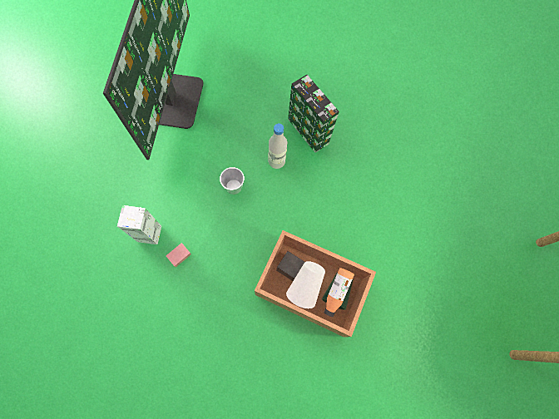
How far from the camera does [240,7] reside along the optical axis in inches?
63.92

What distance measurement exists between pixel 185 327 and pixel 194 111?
29.97 inches

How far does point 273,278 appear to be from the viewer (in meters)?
1.28

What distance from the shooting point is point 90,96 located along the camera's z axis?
1474 mm

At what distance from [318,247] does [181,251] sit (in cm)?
43.9

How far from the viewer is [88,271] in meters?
1.27

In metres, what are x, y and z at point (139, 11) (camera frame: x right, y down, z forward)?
(-0.369, -0.523, 1.040)

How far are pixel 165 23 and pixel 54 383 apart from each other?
3.760 feet

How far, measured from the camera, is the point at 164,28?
123.4 centimetres

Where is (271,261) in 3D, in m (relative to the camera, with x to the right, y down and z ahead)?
(-0.023, 0.154, 1.182)

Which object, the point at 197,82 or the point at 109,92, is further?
the point at 197,82

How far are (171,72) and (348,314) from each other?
3.274ft

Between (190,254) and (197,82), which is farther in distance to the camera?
(197,82)

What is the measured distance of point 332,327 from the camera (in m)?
1.14

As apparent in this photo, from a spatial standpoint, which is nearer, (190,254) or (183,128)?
(190,254)

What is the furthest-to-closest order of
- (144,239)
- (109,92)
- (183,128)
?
1. (183,128)
2. (144,239)
3. (109,92)

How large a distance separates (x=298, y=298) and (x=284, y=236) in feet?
0.63

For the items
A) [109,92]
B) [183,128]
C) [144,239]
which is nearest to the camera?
[109,92]

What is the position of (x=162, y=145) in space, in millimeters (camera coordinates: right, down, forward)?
(-419, -231, 1421)

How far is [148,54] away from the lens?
114.3 centimetres

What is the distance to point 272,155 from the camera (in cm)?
131.4

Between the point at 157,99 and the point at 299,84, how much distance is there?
1.502 ft

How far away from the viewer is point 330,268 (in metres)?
1.30
